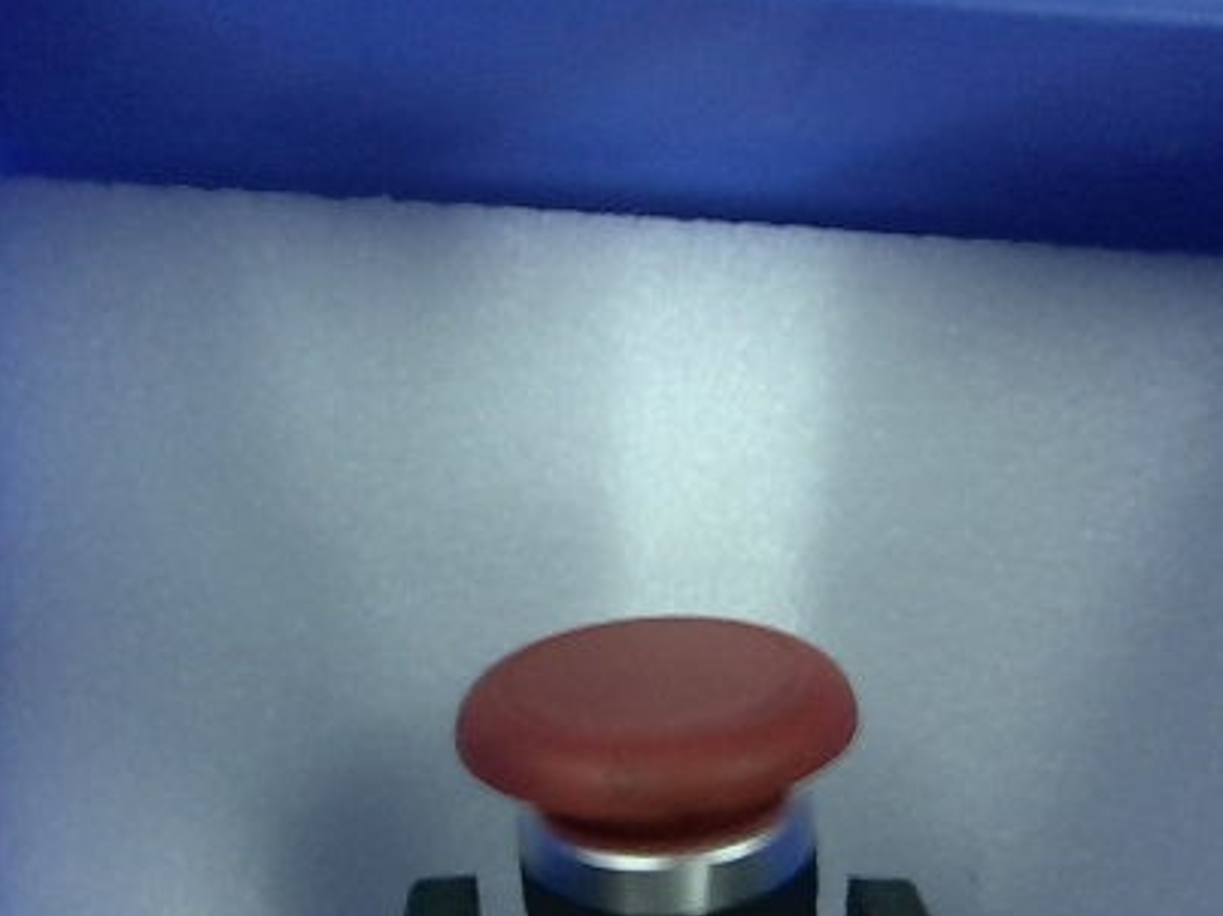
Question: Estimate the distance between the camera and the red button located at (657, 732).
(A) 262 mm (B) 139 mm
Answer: (B)

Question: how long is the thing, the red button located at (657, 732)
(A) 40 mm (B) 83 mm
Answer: (A)

